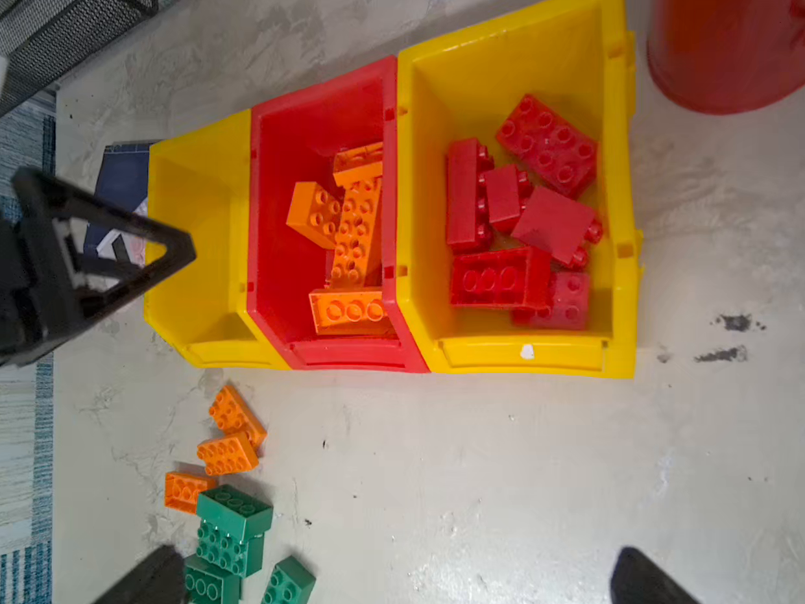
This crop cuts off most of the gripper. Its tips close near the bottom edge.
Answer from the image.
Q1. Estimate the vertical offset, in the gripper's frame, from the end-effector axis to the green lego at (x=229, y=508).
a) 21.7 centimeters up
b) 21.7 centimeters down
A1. b

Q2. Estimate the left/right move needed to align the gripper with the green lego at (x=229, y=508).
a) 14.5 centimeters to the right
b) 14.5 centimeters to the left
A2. b

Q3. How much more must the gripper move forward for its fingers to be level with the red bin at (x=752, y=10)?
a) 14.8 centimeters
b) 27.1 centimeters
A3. a

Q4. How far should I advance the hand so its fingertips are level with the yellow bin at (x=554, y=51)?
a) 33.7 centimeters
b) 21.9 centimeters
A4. b

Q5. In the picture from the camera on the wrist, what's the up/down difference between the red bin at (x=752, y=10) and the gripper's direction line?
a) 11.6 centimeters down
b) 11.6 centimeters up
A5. b

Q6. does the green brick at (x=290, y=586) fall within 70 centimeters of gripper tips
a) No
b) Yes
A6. b

